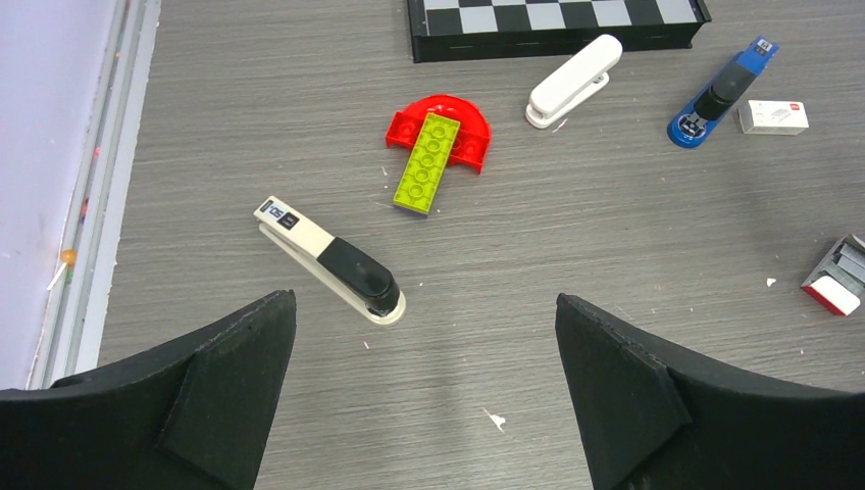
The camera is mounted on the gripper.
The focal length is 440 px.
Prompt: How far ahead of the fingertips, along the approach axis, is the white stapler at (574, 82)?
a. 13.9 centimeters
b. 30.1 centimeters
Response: b. 30.1 centimeters

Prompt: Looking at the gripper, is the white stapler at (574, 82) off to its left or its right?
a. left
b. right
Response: b. right

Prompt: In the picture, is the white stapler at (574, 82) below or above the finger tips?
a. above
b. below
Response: a. above

